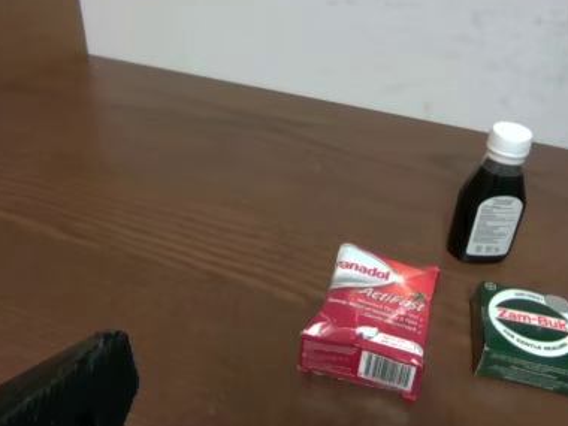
Sorting detections by x descending, would the white cap located at column 510, row 136 come before or after an object sitting exactly at the image centre?
before

After applying np.flipud to the image, which would appear higher, the red Panadol packet located at column 365, row 334 or the white cap located at column 510, row 136?
the red Panadol packet

In the camera's view, which way would the white cap located at column 510, row 136 need to slide to line up with the red Panadol packet located at column 365, row 334: left or right?
left

